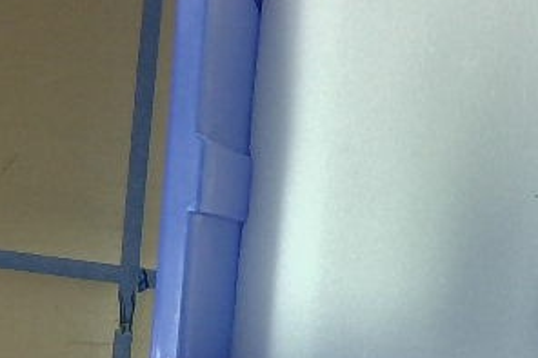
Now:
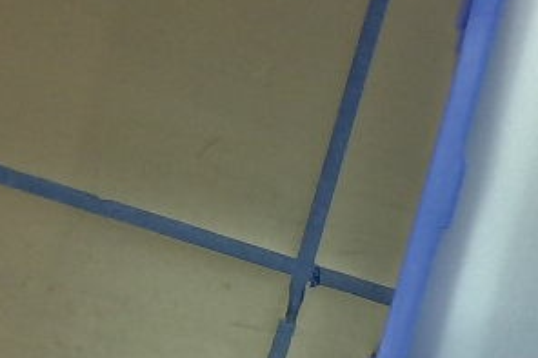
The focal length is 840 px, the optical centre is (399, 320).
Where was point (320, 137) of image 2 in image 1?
[121, 135]
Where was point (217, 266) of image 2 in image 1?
[41, 286]
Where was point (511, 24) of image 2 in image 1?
out of view
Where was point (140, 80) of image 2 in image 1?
out of view
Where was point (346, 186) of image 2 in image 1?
[157, 181]
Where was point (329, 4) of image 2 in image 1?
out of view
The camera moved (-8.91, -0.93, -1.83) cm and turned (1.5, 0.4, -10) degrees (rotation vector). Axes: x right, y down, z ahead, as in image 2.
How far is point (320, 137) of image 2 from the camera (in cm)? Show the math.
Match in image 1: (121, 135)
Lens distortion: small
Corrected for the turn = (121, 135) rotated by (-1.5, -0.4, 10) degrees = (151, 112)
Parallax in x = 151 - 320 = -169 px
Pixels from centre = 151 - 399 = -248 px
Depth = (focal length × move right - pixels from centre × move ahead) / parallax = (840 × (-8.91) - (-248) × (-1.83)) / (-169) = (-7484.4 - 453.84) / (-169) = -7938.24 / (-169) = 47.0 cm
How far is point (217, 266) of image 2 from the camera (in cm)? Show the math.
Match in image 1: (41, 286)
Lens distortion: small
Corrected for the turn = (41, 286) rotated by (-1.5, -0.4, 10) degrees = (44, 246)
Parallax in x = 44 - 217 = -173 px
Pixels from centre = 44 - 399 = -355 px
Depth = (focal length × move right - pixels from centre × move ahead) / parallax = (840 × (-8.91) - (-355) × (-1.83)) / (-173) = (-7484.4 - 649.65) / (-173) = -8134.05 / (-173) = 47.0 cm
